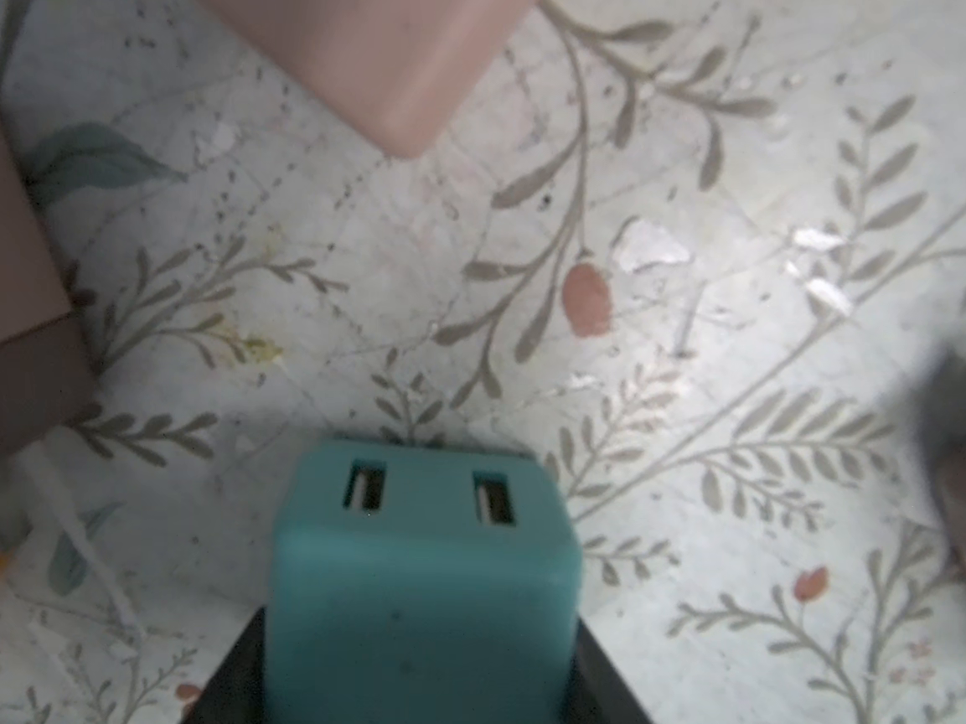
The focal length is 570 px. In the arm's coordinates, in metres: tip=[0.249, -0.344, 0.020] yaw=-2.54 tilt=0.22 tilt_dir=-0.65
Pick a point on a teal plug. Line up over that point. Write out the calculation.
Teal plug: at (418, 549)
Spot straight below the gripper: (408, 629)
Gap right in the picture ≈ 0.002 m
Gap up in the picture ≈ 0.028 m
Picture right, in the arm's axes = (cos(yaw), sin(yaw)) = (cos(-2.54), sin(-2.54)) = (-0.824, -0.566)
Picture up, in the arm's axes = (-sin(yaw), cos(yaw)) = (0.566, -0.824)
Move = gap right × picture right + gap up × picture up = 0.002 × (-0.824, -0.566) + 0.028 × (0.566, -0.824) = (0.014, -0.024) m
Target = tip + move = (0.249, -0.344) + (0.014, -0.024) = (0.263, -0.368) m
Distance to move = √(0.014² + (-0.024)²) = 0.028 m
Lined up to begin with (within 0.02 m)? 0.028 ≥ 0.02, so no
